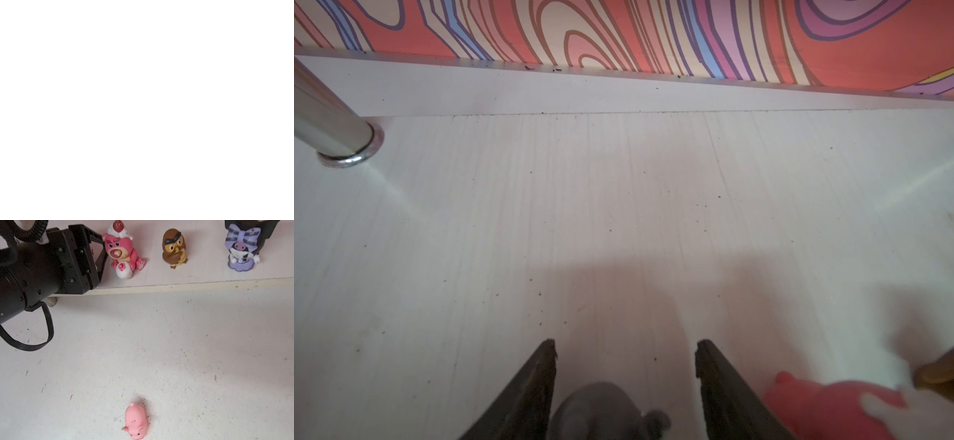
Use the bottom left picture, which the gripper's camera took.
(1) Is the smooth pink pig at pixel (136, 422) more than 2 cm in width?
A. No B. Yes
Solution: B.
